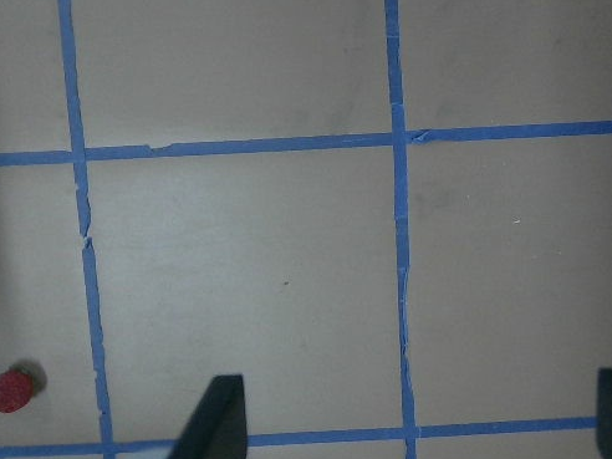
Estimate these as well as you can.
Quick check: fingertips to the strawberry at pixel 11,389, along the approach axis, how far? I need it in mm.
263 millimeters

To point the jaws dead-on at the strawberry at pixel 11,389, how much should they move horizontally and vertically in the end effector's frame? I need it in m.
0.291 meters left; 0.133 meters down

